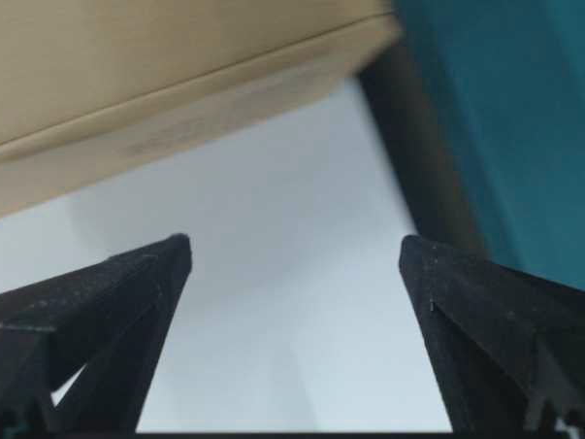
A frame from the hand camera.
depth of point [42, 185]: 233 millimetres
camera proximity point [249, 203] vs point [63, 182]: point [63, 182]
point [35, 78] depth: 172 millimetres
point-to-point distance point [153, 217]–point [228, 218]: 35 millimetres
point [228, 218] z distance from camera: 301 millimetres
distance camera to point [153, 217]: 293 millimetres
